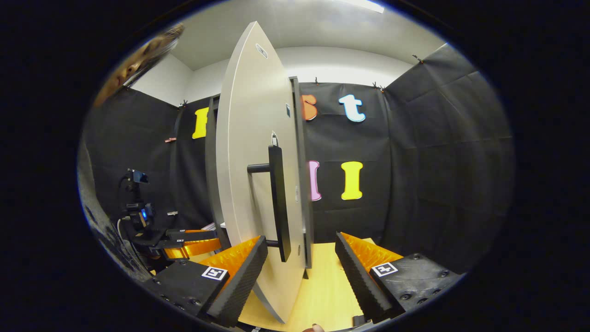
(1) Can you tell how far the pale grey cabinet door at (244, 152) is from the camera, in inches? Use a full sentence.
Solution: The z-distance from the camera to the pale grey cabinet door at (244, 152) is 6.5in.
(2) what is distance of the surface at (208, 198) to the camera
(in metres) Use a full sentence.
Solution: From where the picture was taken, the surface at (208, 198) is about 0.954m away.
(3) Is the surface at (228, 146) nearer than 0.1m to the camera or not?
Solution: No.
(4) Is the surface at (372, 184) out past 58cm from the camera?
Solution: Yes.
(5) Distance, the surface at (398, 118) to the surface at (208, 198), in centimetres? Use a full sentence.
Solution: The straight-line distance between the surface at (398, 118) and the surface at (208, 198) is 153.0cm.
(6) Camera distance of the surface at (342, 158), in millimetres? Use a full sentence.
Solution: The surface at (342, 158) is at a depth of 944mm.
